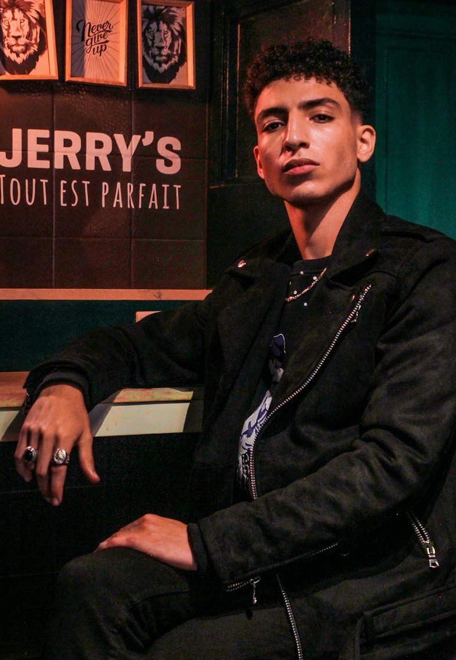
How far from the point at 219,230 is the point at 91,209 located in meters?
0.44

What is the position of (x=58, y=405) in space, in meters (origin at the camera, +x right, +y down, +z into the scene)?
(-0.31, 0.14, 1.61)

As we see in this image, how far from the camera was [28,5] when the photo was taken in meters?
2.82

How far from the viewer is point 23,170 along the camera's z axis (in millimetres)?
2864

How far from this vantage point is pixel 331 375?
1.57 metres

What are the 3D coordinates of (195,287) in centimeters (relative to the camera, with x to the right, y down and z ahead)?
(-12, -15, 307)

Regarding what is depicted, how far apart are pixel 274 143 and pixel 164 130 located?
49.2 inches

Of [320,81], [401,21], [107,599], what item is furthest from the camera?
[401,21]

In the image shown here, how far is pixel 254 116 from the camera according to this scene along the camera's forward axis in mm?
1954

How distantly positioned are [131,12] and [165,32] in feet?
0.43

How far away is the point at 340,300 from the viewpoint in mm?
1621

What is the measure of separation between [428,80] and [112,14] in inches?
42.5

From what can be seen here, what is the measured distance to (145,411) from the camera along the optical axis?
1812 mm

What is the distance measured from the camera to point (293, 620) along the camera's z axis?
1444mm

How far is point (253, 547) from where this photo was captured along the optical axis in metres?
1.40

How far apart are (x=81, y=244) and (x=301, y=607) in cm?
178

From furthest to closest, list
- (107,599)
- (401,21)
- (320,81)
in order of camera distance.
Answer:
(401,21) > (320,81) > (107,599)

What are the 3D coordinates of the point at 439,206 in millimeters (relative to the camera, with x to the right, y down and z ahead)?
(654, -381, 2689)

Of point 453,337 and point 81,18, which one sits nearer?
point 453,337

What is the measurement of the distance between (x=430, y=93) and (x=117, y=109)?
104 cm

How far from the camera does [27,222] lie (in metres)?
2.88

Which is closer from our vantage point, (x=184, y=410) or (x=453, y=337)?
(x=453, y=337)

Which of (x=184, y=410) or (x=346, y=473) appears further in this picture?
(x=184, y=410)
